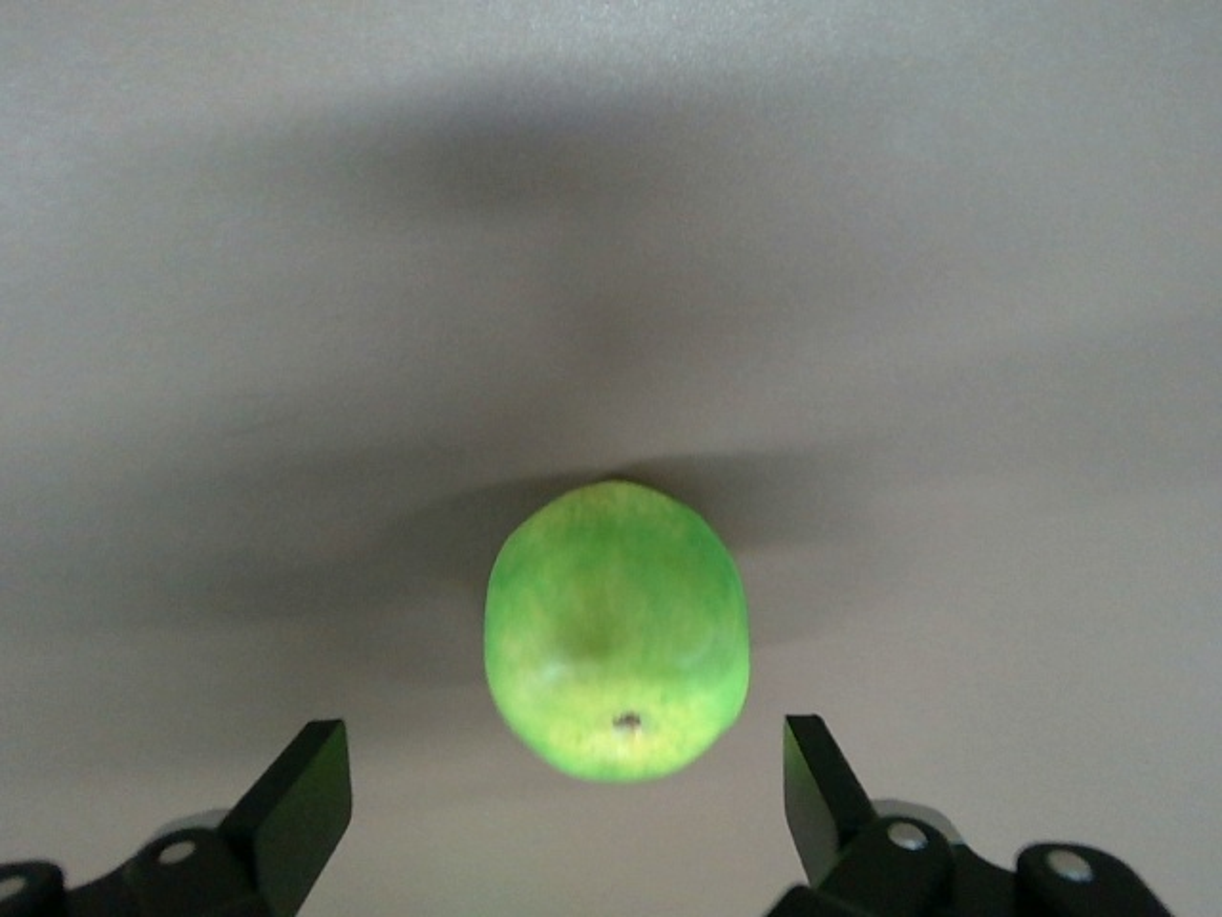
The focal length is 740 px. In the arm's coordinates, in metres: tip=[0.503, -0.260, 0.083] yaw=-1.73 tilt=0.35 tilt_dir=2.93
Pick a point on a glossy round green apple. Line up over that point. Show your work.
Glossy round green apple: pixel (615, 633)
Going straight down, the gripper lands at: (574, 643)
Error right in the picture ~ 0.011 m
Error up in the picture ~ 0.003 m
Picture right, in the arm's axes = (cos(yaw), sin(yaw)) = (cos(-1.73), sin(-1.73)) = (-0.159, -0.987)
Picture up, in the arm's axes = (-sin(yaw), cos(yaw)) = (0.987, -0.159)
Move = error right * picture right + error up * picture up = 0.011 * (-0.159, -0.987) + 0.003 * (0.987, -0.159) = (0.001, -0.011) m
Target = tip + move = (0.503, -0.260) + (0.001, -0.011) = (0.504, -0.271) m
Distance to move = sqrt(0.001**2 + (-0.011)**2) = 0.011 m
Lined up already (within 0.02 m)? 0.011 < 0.02, so yes
